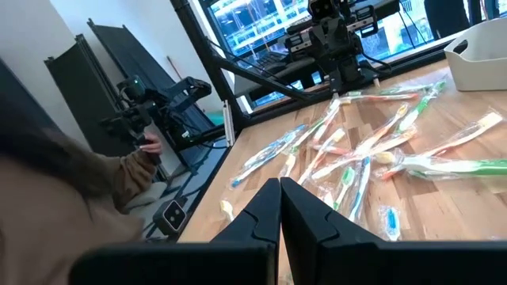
In a straight line, how far is the toothbrush located at (367, 165) from the fingertips? ~31.3 centimeters
